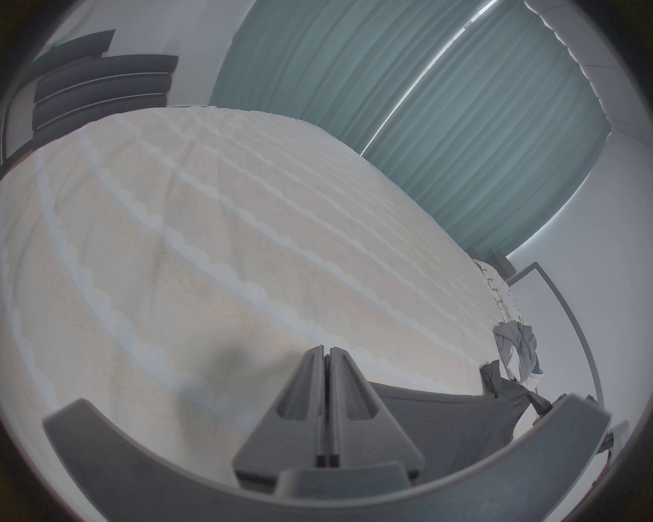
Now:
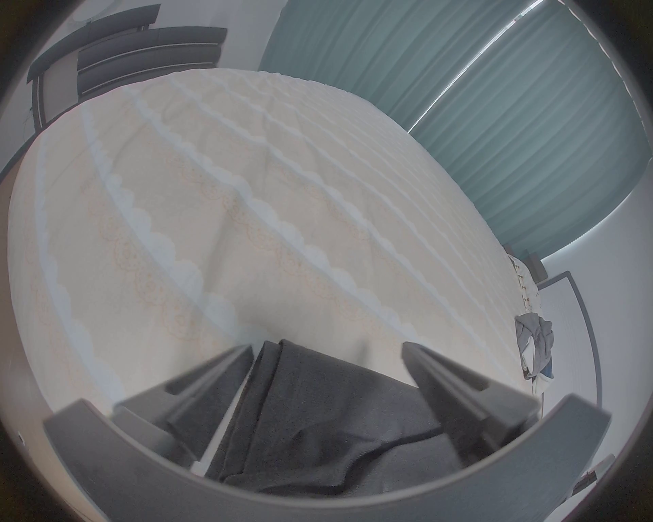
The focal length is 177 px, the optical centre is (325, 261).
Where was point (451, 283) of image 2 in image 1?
[423, 346]
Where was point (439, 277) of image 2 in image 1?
[408, 348]
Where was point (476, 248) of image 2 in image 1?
[445, 274]
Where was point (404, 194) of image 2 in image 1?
[358, 244]
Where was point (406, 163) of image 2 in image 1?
[360, 196]
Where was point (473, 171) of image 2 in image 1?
[429, 184]
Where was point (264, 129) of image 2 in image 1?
[166, 198]
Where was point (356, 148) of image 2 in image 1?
[296, 193]
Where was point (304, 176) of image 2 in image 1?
[210, 271]
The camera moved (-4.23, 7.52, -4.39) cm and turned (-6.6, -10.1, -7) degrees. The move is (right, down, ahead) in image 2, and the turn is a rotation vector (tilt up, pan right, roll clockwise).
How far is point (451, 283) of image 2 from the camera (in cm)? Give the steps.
In image 1: (423, 346)
Lens distortion: too large to triangulate
Estimated depth ≈ 23.8 cm
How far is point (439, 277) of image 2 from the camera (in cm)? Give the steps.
In image 1: (408, 348)
Lens distortion: too large to triangulate
Estimated depth ≈ 22.5 cm
